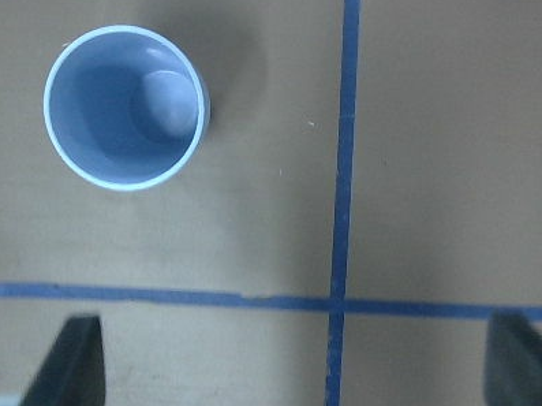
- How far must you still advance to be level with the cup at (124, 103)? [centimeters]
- Roughly 25.5 centimeters.
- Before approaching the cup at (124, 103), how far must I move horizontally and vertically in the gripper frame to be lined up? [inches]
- Left by 3.7 inches, then up by 1.3 inches.
